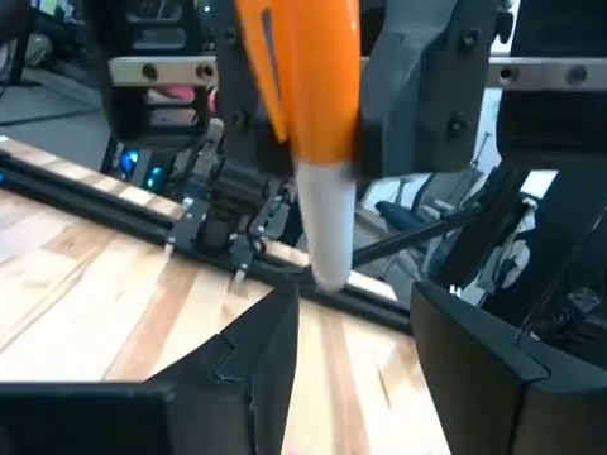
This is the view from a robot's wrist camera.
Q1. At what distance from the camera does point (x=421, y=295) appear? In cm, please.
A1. 9.7 centimeters or so.

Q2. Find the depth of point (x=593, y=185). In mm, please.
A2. 2327 millimeters or so.

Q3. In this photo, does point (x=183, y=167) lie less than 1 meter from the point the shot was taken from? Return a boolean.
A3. false

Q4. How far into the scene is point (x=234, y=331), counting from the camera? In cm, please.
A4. Approximately 7.6 centimeters.

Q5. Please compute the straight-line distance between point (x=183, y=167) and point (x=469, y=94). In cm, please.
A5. They're about 301.3 centimeters apart.

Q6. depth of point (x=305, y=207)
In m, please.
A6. About 0.082 meters from the camera.

